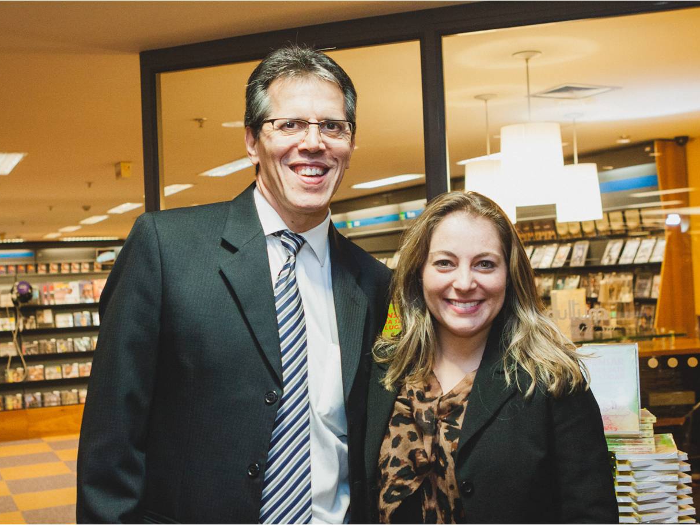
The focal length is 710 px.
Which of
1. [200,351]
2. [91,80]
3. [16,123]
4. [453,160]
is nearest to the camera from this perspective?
[200,351]

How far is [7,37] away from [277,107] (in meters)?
2.83

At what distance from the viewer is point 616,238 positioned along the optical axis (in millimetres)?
4338

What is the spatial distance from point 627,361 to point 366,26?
2.17 metres

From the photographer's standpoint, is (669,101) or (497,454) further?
(669,101)

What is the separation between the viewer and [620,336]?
4018 mm

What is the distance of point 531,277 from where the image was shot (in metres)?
1.77

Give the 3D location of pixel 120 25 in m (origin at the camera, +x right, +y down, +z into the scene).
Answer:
(-1.17, -1.21, 3.63)

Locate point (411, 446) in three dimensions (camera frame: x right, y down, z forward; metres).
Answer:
(0.15, 0.44, 1.69)

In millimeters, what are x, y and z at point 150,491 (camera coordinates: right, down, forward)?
(-445, 512, 1585)

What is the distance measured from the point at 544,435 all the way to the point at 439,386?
284mm

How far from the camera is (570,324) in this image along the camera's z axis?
3.75m

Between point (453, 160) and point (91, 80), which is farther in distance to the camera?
point (91, 80)

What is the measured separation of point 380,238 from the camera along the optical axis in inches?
148

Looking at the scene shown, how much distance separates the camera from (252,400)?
155cm

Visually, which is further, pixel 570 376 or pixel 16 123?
pixel 16 123

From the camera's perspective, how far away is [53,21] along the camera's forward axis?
3542 millimetres

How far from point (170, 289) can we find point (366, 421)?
585 millimetres

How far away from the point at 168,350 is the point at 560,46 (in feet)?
9.43

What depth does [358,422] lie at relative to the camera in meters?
1.72

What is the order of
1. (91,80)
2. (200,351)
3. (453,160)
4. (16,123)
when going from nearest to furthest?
(200,351), (453,160), (91,80), (16,123)

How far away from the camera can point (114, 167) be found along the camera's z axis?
27.0ft

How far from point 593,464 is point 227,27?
2994 millimetres
